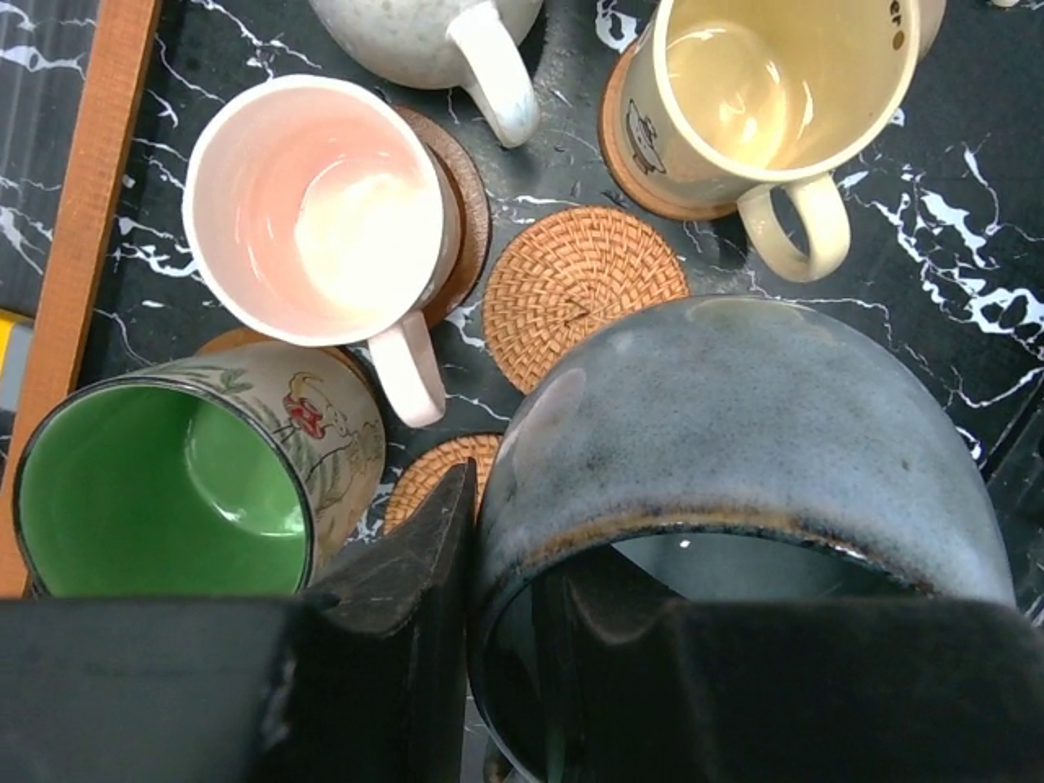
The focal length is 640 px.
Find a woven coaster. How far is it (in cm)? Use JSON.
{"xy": [584, 268], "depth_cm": 30.2}
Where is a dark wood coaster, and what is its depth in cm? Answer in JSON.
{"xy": [614, 154], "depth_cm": 29.0}
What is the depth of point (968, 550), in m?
0.084
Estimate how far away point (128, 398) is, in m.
0.226
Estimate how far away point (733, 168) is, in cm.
20.0
